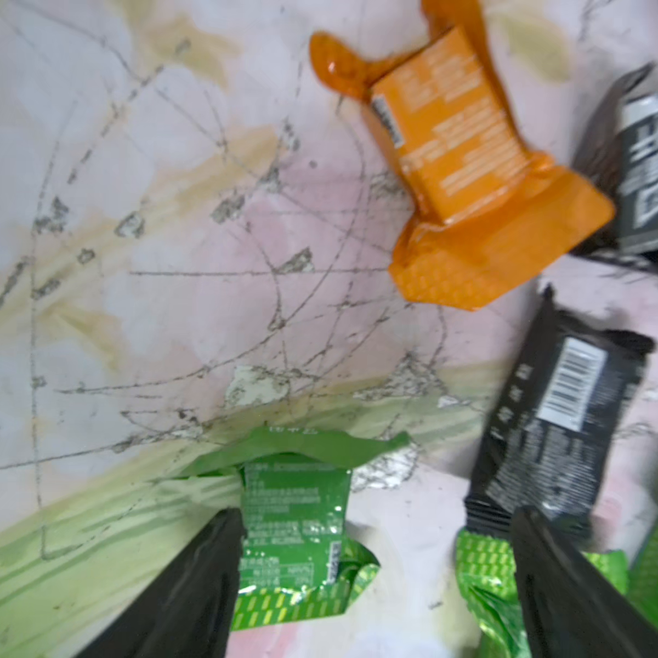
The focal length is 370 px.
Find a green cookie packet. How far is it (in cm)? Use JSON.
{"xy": [306, 569], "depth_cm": 11.3}
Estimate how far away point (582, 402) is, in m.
0.12
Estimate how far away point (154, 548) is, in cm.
12.2
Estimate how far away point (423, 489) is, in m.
0.14
